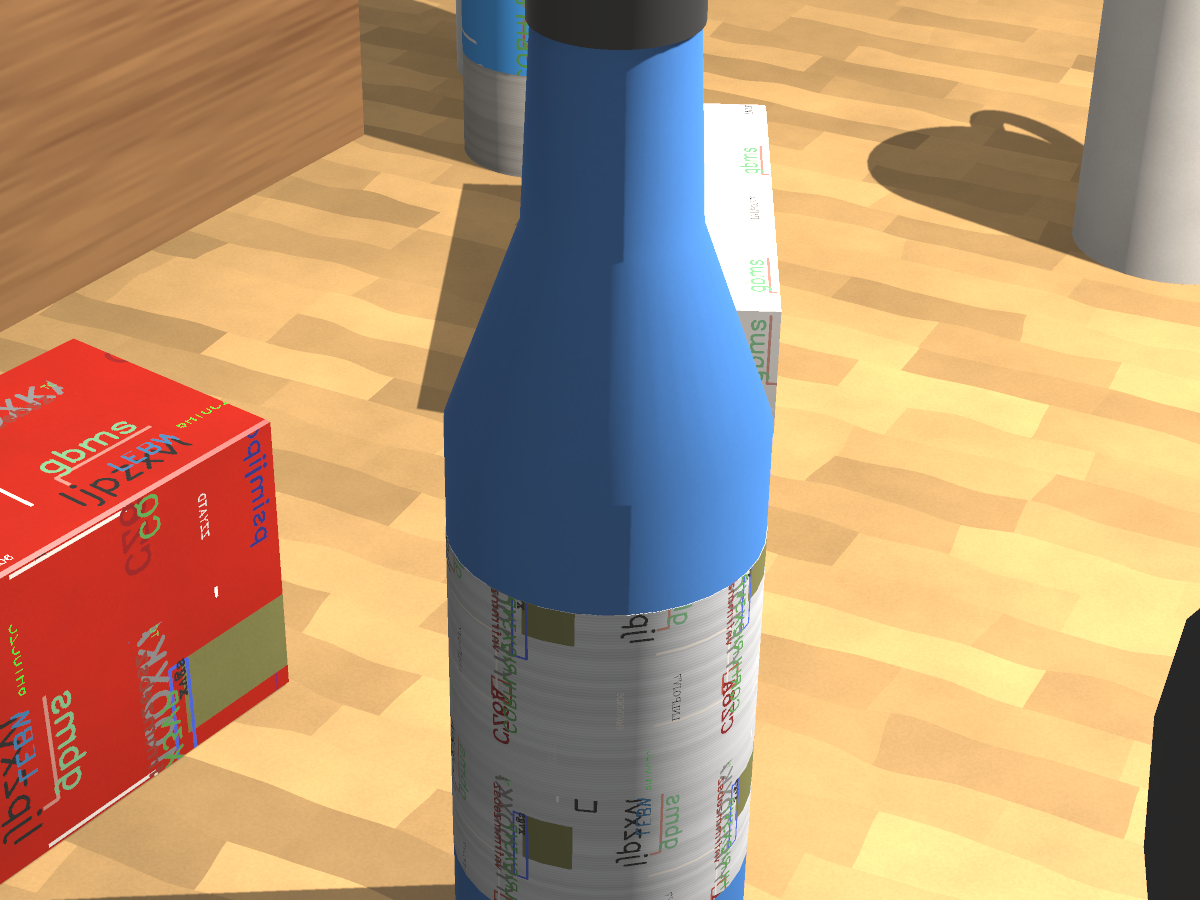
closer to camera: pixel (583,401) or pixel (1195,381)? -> pixel (583,401)
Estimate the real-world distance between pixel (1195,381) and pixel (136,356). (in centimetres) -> 33.4 cm
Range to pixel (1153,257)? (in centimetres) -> 76.1 cm
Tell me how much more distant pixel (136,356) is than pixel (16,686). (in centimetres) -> 22.6 cm
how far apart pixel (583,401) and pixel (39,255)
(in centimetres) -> 39.5 cm
